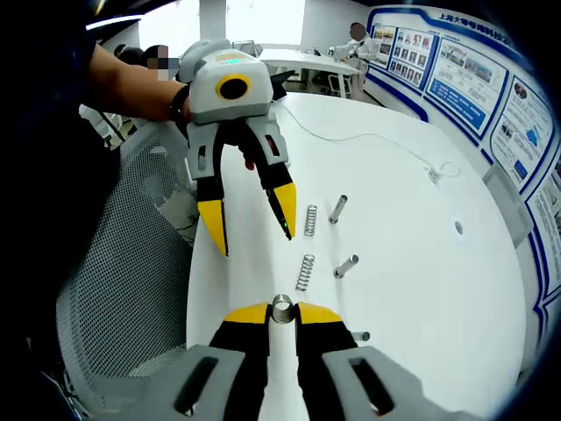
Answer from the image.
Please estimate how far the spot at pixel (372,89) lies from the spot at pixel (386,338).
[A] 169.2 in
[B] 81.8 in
[A]
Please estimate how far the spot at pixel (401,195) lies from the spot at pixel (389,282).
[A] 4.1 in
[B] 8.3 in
[B]
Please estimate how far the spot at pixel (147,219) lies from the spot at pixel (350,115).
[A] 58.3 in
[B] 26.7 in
[B]
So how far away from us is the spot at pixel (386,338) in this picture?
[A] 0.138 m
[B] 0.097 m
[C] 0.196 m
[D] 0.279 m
[C]
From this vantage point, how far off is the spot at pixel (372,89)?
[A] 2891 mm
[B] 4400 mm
[A]
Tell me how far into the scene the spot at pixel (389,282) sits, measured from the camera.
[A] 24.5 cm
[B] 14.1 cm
[A]
